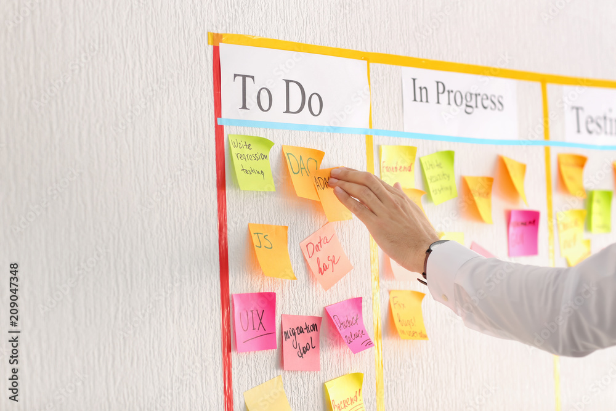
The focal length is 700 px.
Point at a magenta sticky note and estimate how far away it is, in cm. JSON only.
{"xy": [254, 321], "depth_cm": 91.0}
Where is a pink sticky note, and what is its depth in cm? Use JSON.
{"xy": [326, 256], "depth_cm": 95.3}
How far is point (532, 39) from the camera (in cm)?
111.6
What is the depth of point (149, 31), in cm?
89.5
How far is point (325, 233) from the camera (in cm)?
95.8
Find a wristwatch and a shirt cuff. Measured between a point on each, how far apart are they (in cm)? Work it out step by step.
Wristwatch: at (428, 255), depth ≈ 87.9 cm
Shirt cuff: at (446, 270), depth ≈ 85.4 cm
Difference in the image plane ≈ 2.5 cm
Depth difference = 87.9 − 85.4 = 2.5 cm
Distance = √(difference in the image plane² + depth difference²) = √(2.5² + 2.5²) = 3.5 cm
